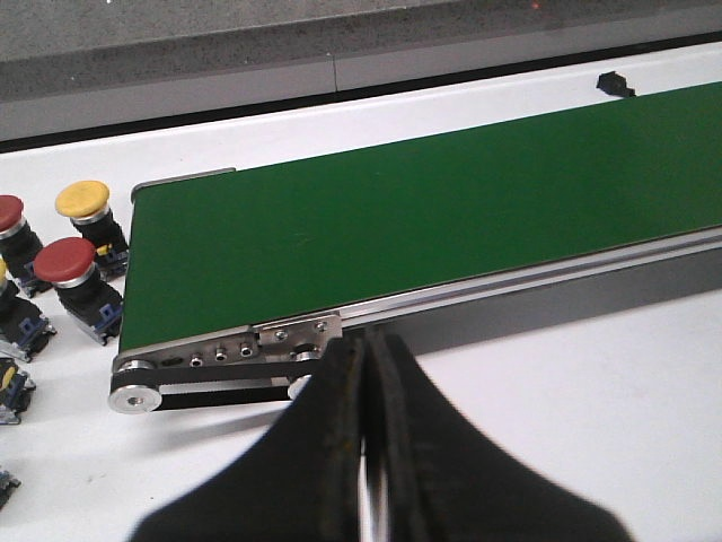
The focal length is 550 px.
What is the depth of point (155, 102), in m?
0.581
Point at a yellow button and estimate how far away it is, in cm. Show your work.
Pixel: (84, 198)
Endpoints: (56, 199), (107, 199)
Size in pixels = 107 − 56 = 51 px
Physical size ≈ 3.6 cm
Distance = focal length × physical size / size in pixels = 550 × 3.6 / 51 = 38.8 cm
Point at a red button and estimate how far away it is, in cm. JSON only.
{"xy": [65, 259], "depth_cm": 36.5}
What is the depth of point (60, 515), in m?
0.325
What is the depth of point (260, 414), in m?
0.362
